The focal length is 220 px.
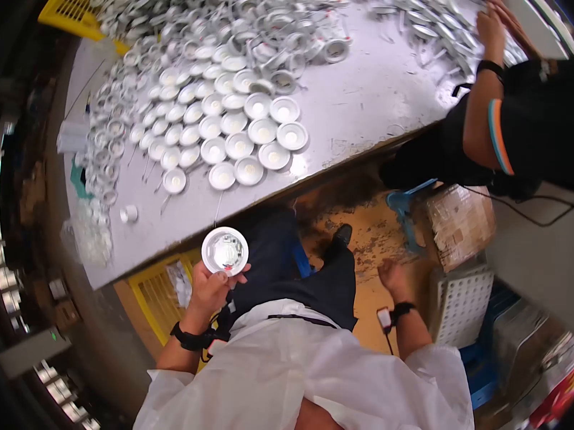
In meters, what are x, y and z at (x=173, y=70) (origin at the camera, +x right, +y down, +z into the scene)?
(-0.395, -0.500, 0.565)

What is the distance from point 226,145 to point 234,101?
0.133m

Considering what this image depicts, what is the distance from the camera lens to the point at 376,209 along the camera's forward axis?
3.996ft

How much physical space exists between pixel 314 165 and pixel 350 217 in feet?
2.613

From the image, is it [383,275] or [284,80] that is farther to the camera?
[383,275]

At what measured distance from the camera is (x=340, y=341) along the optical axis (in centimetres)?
29.8

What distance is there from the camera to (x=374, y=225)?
4.005ft

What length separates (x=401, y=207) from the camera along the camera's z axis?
98.9 cm

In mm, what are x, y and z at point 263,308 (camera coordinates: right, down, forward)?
(-49, 193, 428)

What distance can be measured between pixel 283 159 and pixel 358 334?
4.637ft

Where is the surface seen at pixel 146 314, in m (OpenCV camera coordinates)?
(-0.987, 0.693, 1.196)

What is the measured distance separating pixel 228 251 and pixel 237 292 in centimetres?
21.9

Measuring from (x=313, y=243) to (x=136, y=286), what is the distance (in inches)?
49.84

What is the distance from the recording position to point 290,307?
427 millimetres

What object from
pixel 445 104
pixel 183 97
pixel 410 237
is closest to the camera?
pixel 445 104

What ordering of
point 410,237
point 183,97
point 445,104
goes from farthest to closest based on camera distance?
point 410,237
point 183,97
point 445,104

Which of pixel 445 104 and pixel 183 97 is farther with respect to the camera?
pixel 183 97

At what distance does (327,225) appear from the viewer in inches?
49.86

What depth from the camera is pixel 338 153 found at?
0.500 metres

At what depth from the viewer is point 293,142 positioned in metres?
0.500

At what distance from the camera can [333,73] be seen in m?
0.483

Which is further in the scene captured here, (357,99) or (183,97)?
(183,97)

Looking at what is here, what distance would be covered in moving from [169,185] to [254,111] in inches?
12.91
